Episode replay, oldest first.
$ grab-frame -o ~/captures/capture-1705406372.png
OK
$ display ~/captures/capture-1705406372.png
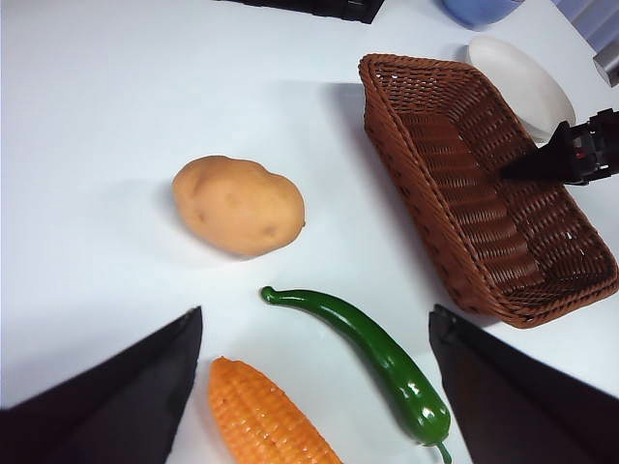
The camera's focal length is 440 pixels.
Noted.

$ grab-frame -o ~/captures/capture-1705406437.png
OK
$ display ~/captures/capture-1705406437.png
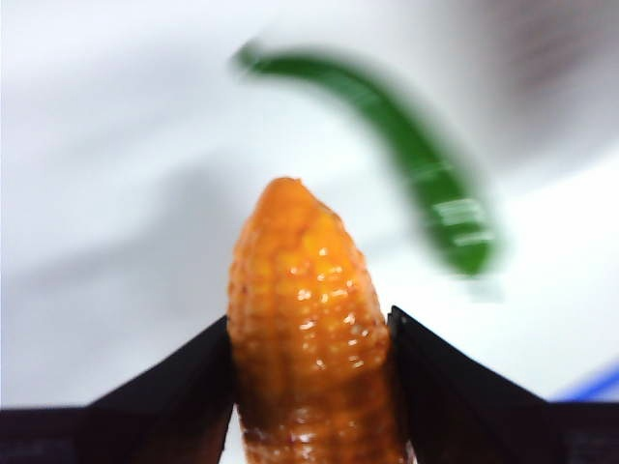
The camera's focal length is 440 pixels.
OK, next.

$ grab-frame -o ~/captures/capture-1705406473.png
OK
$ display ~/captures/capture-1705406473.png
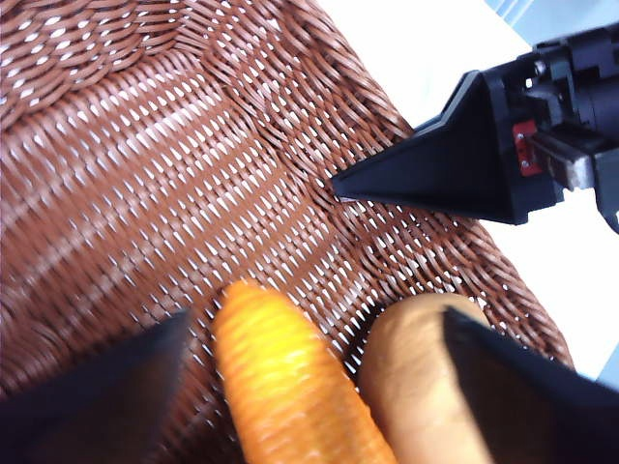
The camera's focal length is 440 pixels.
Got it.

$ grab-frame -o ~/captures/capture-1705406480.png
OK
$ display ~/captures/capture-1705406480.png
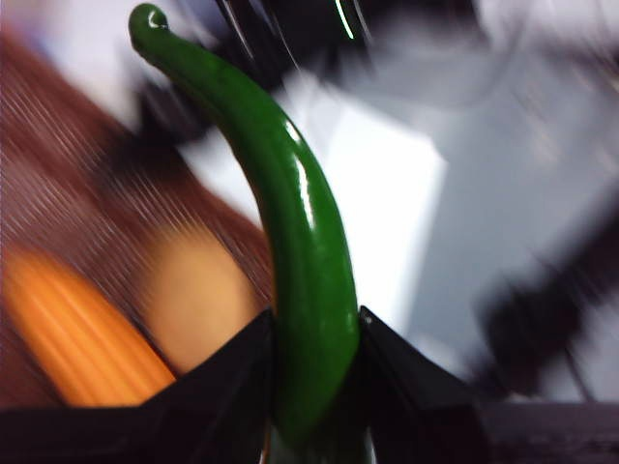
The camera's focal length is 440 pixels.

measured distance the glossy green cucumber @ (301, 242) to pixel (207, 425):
52 millimeters
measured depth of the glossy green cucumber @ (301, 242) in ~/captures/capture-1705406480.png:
114 millimeters
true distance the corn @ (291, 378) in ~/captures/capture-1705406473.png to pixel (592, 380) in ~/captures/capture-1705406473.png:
122 millimeters
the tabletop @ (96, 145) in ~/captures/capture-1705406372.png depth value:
339 millimeters
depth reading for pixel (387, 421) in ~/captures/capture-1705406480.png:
96 millimeters
